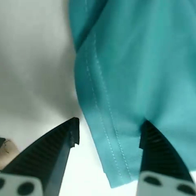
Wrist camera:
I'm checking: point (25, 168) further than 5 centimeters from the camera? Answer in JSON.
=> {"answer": true}
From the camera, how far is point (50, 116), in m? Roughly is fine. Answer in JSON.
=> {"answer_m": 0.12}
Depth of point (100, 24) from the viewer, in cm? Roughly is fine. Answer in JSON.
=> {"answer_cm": 10}
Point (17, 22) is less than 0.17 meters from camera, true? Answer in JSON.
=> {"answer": true}
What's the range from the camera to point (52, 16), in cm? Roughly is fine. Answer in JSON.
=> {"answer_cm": 9}
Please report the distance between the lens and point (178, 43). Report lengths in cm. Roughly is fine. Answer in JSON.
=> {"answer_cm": 11}
